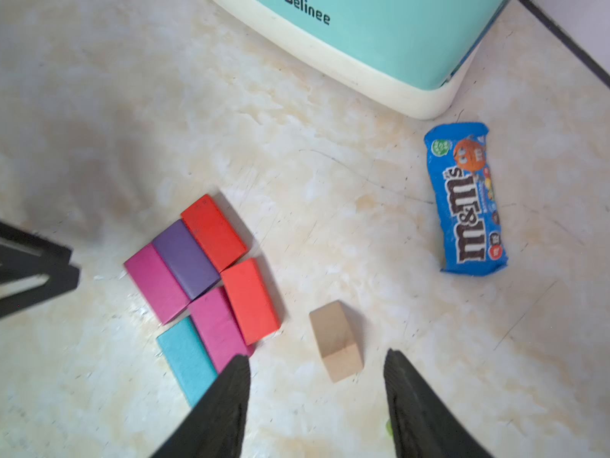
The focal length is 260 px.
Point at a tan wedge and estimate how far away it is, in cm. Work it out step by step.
Position in the image: (337, 341)
Edges: (317, 347), (356, 335)
Size in pixels = sqrt((356 - 317)^2 + (347 - 335)^2) = 41 px
True size ≈ 3.2 cm
Distance from the camera = focal length * true size / size in pixels = 260 * 3.2 / 41 = 20.3 cm
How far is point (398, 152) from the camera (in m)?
0.254
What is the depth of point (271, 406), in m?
0.217
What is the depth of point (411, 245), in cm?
24.0
